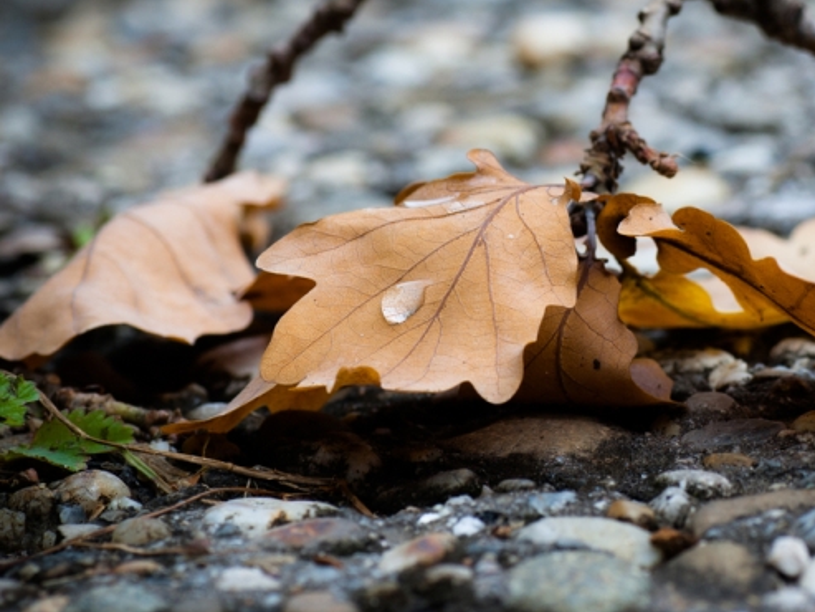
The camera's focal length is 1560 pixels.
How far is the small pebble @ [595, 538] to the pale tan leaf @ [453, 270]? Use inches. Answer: Roughly 2.1 in in a straight line.
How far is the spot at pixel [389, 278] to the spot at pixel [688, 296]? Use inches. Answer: Roughly 2.5 in in a straight line.
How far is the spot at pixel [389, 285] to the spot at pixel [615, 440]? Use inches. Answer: Roughly 1.9 in in a straight line.
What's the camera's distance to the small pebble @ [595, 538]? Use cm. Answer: It's 23.5 cm away.
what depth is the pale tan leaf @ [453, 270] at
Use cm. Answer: Approximately 26.0 cm.
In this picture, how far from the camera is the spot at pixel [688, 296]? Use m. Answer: Maybe 0.298 m.
